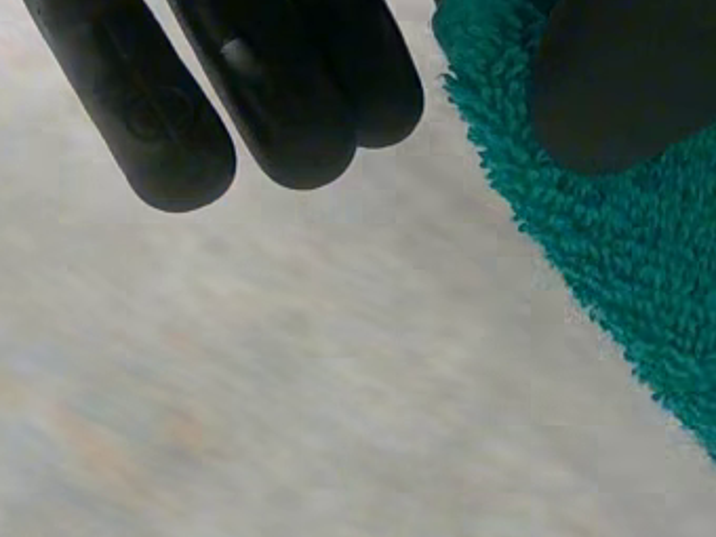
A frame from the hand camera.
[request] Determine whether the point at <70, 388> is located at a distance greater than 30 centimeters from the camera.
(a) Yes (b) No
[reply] (a)
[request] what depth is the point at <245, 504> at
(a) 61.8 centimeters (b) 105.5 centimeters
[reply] (a)
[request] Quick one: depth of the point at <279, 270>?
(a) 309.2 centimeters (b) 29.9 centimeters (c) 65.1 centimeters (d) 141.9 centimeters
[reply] (c)
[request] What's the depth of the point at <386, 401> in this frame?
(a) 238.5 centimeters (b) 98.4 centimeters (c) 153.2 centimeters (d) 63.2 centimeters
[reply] (d)
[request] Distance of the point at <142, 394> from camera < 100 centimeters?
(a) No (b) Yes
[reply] (b)
